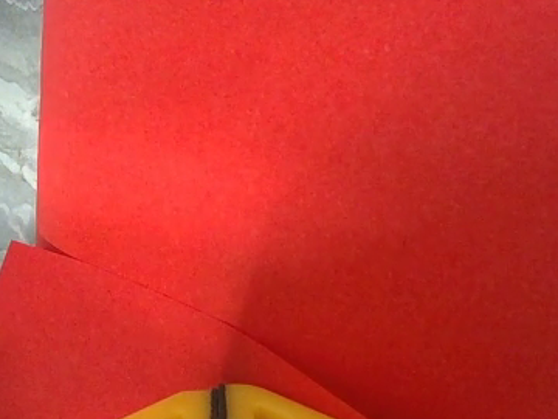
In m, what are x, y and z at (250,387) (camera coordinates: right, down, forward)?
(-0.004, 0.026, 0.091)

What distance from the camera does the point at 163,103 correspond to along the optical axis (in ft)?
0.29

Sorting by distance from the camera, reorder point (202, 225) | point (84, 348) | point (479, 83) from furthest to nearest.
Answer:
point (84, 348)
point (202, 225)
point (479, 83)

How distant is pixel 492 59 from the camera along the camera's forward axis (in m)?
0.06

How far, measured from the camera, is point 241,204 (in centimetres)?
8.6

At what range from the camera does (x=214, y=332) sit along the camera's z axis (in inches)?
3.69

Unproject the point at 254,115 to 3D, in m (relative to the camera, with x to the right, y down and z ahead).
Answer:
(-0.003, -0.013, 0.081)

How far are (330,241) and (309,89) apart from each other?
20 mm

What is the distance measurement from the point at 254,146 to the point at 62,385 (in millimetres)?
68

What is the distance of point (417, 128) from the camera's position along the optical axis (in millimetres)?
70

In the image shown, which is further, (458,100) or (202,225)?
(202,225)

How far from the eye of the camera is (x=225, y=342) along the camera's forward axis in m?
0.09

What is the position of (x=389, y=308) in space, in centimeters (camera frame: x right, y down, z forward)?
(1.3, 1.2, 7.7)

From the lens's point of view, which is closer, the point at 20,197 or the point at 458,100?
the point at 458,100

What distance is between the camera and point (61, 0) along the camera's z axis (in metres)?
0.10

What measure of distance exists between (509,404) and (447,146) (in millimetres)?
30

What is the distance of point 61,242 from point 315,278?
0.06 metres

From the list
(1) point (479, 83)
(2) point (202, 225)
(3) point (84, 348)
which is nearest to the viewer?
(1) point (479, 83)

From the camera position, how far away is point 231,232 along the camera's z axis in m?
0.09

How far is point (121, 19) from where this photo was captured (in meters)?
0.09

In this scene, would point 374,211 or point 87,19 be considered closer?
point 374,211

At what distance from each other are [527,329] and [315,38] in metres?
0.04

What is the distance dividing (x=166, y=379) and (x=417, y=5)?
0.07 meters
